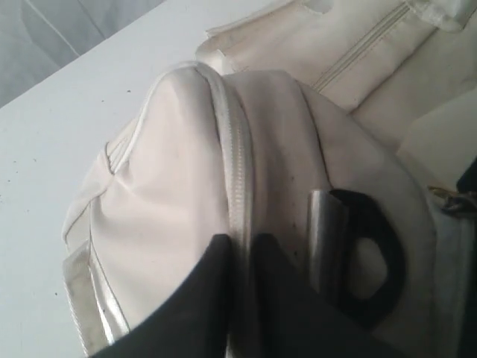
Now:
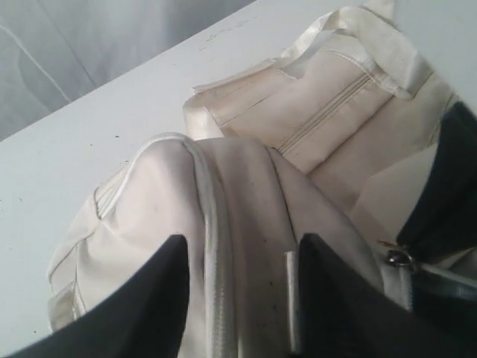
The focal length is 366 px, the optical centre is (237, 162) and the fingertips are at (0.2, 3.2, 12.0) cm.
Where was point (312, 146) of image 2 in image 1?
[343, 91]
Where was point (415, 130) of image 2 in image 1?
[464, 66]
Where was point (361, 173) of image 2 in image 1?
[401, 119]
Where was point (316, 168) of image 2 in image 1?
[348, 115]
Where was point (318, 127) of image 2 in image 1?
[350, 68]
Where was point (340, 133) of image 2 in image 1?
[375, 74]
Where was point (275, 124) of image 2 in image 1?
[299, 67]
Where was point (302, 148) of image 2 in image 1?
[332, 93]
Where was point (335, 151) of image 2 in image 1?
[370, 95]
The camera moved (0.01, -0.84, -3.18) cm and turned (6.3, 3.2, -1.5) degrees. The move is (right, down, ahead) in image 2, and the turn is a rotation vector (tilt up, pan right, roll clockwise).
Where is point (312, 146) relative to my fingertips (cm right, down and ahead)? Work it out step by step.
Match in image 1: (343, 91)
Lens distortion: small
Corrected for the turn = (343, 91) rotated by (-6.3, -3.2, 1.5) degrees = (321, 135)
Parallax in y = 135 - 146 = -11 px
Pixels from centre = 135 - 162 = -27 px
Depth = (focal length × move down - pixels from centre × move ahead) / parallax = (366 × (-0.84) - (-27) × (-3.18)) / (-11) = (-307.44 - 85.86) / (-11) = -393.3 / (-11) = 35.8 cm
Right of the camera = (x - centre x) × depth / focal length = (312 - 237) × 35.8 / 366 = 7.3 cm
Down from the camera = (y - centre y) × depth / focal length = (146 - 162) × 35.8 / 366 = -1.6 cm
From the fingertips = (right, down, depth) - fingertips = (7.3, -1.6, 35.8) - (0.2, 3.2, 12.0) = (7.1, -4.8, 23.8) cm
Would the fingertips close on that exact spot? no
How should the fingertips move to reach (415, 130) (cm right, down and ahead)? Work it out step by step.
Match in image 1: (464, 66)
Lens distortion: small
Corrected for the turn = (464, 66) rotated by (-6.3, -3.2, 1.5) degrees = (434, 116)
Parallax in x = 434 - 415 = 19 px
Pixels from centre = 434 - 237 = 197 px
Depth = (focal length × move right - pixels from centre × move ahead) / parallax = (366 × 0.01 - 197 × (-3.18)) / 19 = (3.66 - (-626.46)) / 19 = 630.12 / 19 = 33.2 cm
Right of the camera = (x - centre x) × depth / focal length = (415 - 237) × 33.2 / 366 = 16.1 cm
Down from the camera = (y - centre y) × depth / focal length = (130 - 162) × 33.2 / 366 = -2.9 cm
From the fingertips = (right, down, depth) - fingertips = (16.1, -2.9, 33.2) - (0.2, 3.2, 12.0) = (15.9, -6.1, 21.2) cm
Would the fingertips close on that exact spot? no
